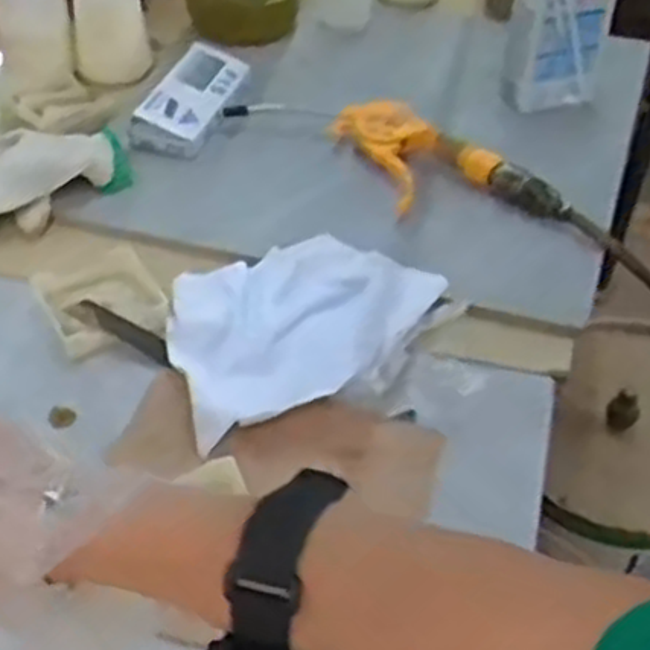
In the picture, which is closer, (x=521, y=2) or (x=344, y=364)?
(x=344, y=364)

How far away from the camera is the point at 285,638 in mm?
364

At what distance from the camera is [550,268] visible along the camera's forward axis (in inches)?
31.46

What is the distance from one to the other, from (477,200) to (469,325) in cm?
16.0

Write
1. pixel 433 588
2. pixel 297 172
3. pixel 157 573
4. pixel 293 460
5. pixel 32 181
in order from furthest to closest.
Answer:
pixel 297 172 > pixel 32 181 > pixel 293 460 > pixel 157 573 > pixel 433 588

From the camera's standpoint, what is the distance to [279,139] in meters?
0.858

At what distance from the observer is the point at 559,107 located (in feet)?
2.991

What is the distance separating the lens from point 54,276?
72.8cm

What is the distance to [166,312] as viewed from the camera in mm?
691

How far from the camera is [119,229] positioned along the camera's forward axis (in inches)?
30.79

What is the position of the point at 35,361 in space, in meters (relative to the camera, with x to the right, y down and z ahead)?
(-0.187, 0.023, 0.665)

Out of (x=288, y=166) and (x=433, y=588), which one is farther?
(x=288, y=166)

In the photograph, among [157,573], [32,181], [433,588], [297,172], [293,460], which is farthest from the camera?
[297,172]

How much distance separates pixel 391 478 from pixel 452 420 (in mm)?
55

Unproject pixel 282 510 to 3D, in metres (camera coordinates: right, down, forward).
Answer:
(-0.015, 0.068, 0.379)

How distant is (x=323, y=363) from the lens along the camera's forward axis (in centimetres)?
63.4

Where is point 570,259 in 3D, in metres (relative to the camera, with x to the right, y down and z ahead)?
(0.175, -0.046, 0.791)

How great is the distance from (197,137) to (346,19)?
282mm

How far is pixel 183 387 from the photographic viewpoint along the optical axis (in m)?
0.632

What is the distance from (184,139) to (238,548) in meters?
0.523

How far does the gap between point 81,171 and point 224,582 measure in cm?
48.9

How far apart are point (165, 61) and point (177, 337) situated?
1.285 ft

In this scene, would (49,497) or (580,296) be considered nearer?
(49,497)
